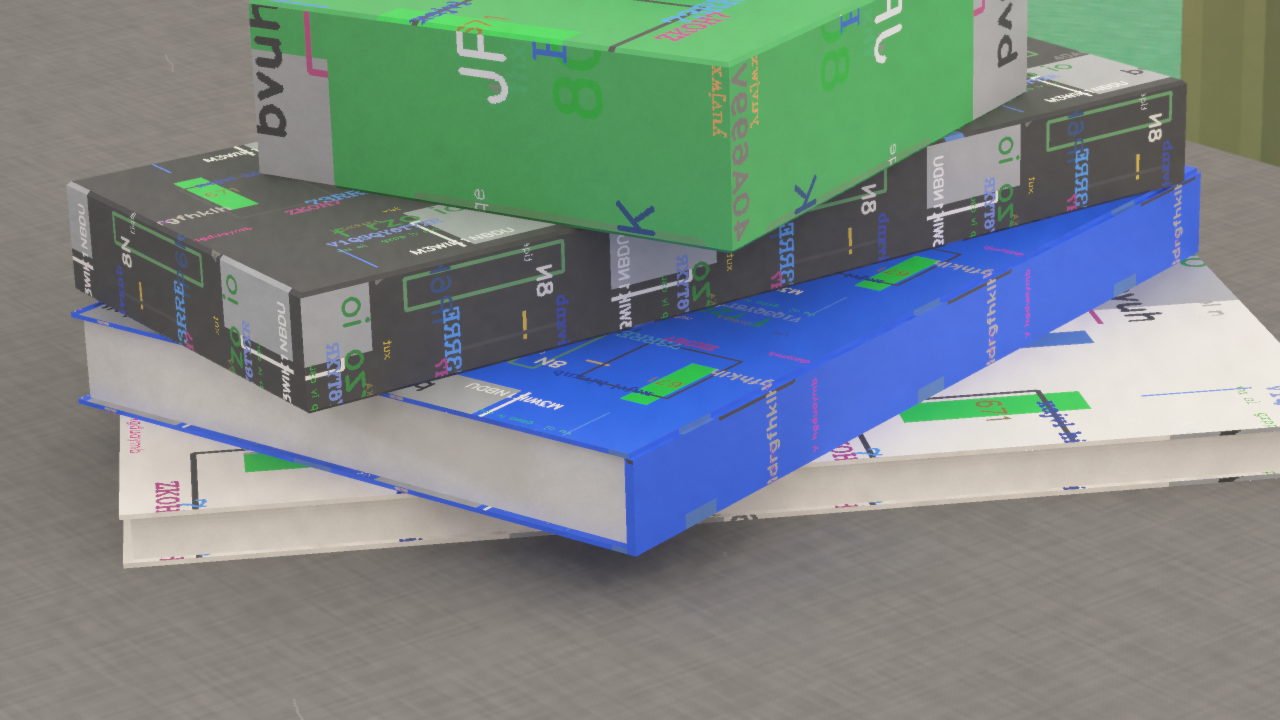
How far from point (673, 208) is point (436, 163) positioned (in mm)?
55

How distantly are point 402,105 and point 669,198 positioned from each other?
2.45 inches

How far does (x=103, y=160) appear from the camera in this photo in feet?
2.984

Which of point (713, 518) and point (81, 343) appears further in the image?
point (81, 343)

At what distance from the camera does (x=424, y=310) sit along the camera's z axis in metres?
0.648

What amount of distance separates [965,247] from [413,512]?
5.50 inches

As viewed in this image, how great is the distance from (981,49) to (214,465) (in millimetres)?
184

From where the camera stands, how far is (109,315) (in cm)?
69.5

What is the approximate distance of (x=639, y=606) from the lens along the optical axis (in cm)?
62.8

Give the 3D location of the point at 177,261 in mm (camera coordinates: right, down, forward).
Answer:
(-90, -19, 669)

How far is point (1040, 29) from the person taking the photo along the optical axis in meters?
4.074

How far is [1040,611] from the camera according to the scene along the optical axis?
2.037 ft

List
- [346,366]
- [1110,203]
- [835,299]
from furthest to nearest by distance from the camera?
[1110,203], [835,299], [346,366]

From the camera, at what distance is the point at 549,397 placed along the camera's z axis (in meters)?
0.644

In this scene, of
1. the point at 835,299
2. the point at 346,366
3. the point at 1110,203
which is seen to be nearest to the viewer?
the point at 346,366

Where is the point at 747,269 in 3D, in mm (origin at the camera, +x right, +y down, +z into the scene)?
(22, -18, 692)

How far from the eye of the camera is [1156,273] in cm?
76.3

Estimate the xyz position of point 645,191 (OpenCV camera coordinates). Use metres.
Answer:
(0.001, -0.032, 0.651)

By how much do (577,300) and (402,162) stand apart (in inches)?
1.81

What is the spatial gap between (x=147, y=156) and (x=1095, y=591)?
368 mm

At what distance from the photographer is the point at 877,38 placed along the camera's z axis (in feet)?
2.233

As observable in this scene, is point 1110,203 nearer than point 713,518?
No

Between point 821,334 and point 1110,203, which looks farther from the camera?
point 1110,203
